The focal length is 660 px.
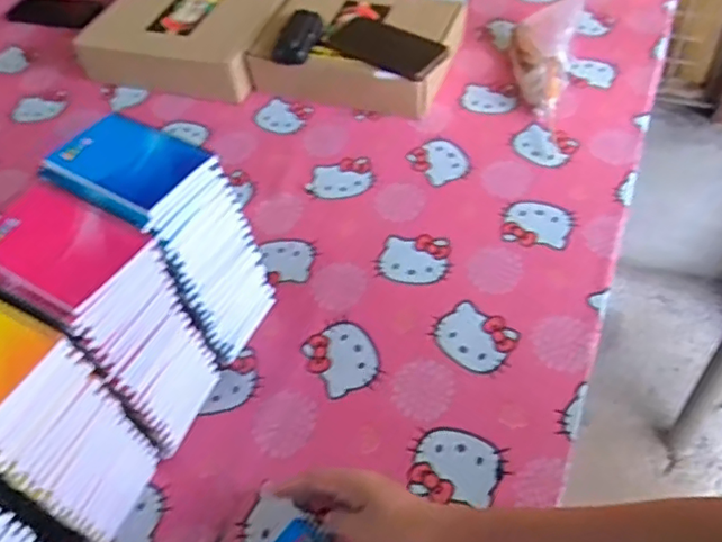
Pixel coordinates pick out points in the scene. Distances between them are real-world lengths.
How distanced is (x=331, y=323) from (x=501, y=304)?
18.7 centimetres

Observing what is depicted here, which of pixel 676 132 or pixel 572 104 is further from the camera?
pixel 676 132

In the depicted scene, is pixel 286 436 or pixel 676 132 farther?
pixel 676 132

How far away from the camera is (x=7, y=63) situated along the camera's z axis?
113.0 centimetres

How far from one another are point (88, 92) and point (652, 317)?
150.8 cm

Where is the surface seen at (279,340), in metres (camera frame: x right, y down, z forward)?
(-0.088, 0.075, 0.722)

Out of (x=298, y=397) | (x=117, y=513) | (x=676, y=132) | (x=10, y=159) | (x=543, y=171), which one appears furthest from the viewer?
(x=676, y=132)

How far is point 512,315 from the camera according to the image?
722 mm

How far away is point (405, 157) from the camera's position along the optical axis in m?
0.896

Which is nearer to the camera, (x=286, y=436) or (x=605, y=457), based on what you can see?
(x=286, y=436)

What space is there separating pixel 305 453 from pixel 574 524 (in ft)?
0.856

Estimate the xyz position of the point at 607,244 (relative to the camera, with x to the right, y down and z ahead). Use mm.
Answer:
(289, -31, 773)

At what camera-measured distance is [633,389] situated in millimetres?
1667

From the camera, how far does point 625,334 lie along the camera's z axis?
5.713 ft

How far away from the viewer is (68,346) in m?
0.472

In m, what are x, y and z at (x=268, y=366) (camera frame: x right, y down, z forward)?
(-0.097, 0.100, 0.703)

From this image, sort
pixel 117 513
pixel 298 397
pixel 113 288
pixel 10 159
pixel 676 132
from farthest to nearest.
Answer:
1. pixel 676 132
2. pixel 10 159
3. pixel 298 397
4. pixel 117 513
5. pixel 113 288

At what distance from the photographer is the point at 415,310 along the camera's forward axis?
2.409 ft

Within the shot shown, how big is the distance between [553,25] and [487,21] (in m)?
0.138

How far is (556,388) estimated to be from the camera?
664 mm

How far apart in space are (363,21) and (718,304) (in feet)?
4.773

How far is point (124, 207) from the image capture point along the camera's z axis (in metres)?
0.539

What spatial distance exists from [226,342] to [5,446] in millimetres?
262
